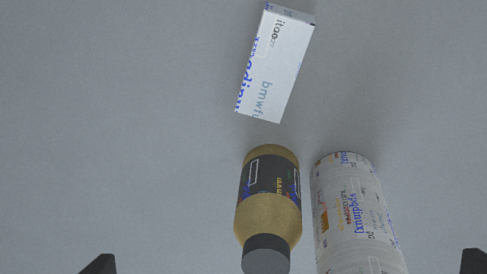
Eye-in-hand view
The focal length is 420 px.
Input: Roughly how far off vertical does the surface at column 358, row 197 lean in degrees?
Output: 0
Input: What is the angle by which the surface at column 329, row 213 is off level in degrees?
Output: 90
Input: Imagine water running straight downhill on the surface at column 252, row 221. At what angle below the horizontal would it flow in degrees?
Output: 63
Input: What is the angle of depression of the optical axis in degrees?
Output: 59
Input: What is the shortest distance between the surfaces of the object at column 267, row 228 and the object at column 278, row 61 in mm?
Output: 30
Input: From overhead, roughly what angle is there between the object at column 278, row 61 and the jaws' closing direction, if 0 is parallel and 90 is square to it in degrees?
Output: 74
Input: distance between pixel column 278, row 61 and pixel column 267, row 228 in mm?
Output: 107
